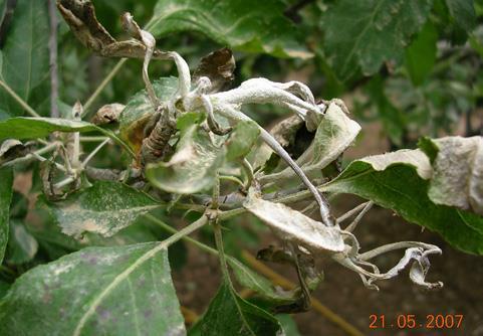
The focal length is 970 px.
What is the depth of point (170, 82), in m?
0.485
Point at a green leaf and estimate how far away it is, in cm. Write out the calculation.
Pixel: (101, 208)
Edge pixels: (54, 216), (159, 203)
Apparent size = sqrt((159 - 54)^2 + (216 - 203)^2) = 106 px
Actual size: about 5.0 cm
Distance from the camera = focal length * actual size / apparent size = 970 * 5.0 / 106 = 45.8 cm
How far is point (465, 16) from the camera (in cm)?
57.9
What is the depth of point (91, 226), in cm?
45.5
